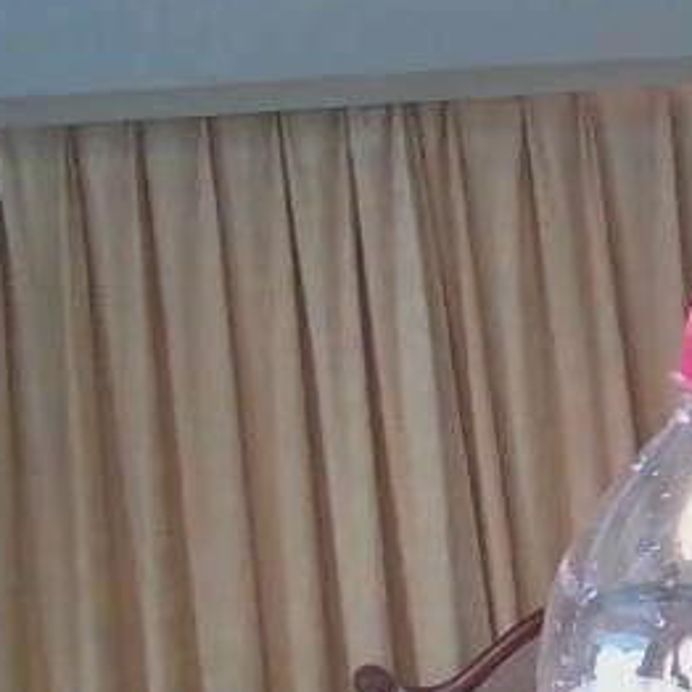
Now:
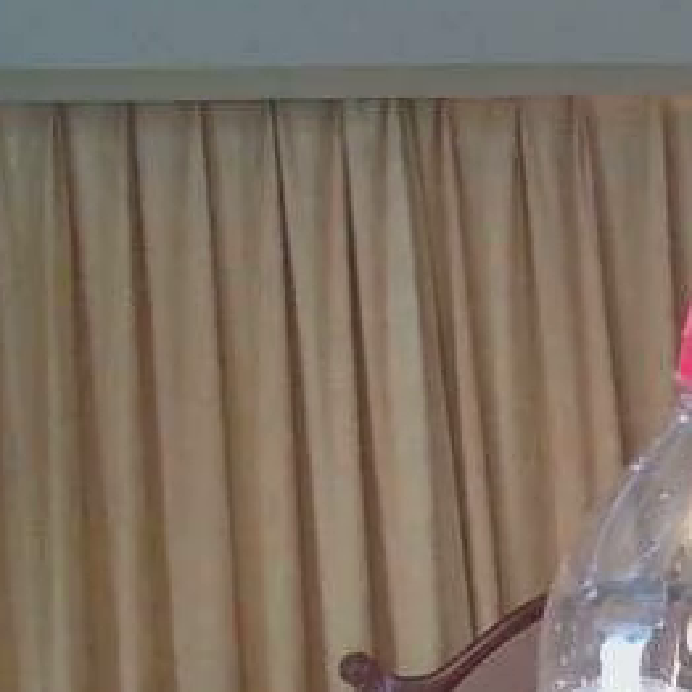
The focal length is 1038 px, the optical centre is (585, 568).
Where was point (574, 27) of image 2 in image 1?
[571, 26]
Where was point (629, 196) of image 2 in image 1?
[638, 192]
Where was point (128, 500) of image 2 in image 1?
[149, 516]
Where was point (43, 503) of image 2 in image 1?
[68, 521]
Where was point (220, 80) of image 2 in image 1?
[224, 96]
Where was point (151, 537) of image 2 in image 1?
[174, 552]
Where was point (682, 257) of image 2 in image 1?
out of view
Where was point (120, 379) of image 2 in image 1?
[138, 397]
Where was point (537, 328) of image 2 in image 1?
[548, 330]
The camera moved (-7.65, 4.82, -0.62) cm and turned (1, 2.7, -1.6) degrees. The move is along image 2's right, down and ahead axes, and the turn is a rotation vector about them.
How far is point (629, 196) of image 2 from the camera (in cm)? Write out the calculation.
Same point in image 1: (638, 192)
Lens distortion: small
Corrected for the turn = (638, 192) rotated by (-1, -2.7, 1.6) degrees = (599, 214)
Parallax in x = 599 - 629 = -30 px
Pixels from centre = 599 - 585 = 14 px
Depth = (focal length * move right - pixels from centre * move ahead) / parallax = (1038 * (-7.65) - 14 * (-0.62)) / (-30) = (-7940.7 - (-8.68)) / (-30) = -7932.02 / (-30) = 264.4 cm
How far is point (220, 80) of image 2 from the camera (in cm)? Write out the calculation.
Same point in image 1: (224, 96)
Lens distortion: small
Corrected for the turn = (224, 96) rotated by (-1, -2.7, 1.6) degrees = (185, 99)
Parallax in x = 185 - 220 = -35 px
Pixels from centre = 185 - 585 = -400 px
Depth = (focal length * move right - pixels from centre * move ahead) / parallax = (1038 * (-7.65) - (-400) * (-0.62)) / (-35) = (-7940.7 - 248) / (-35) = -8188.7 / (-35) = 234.0 cm
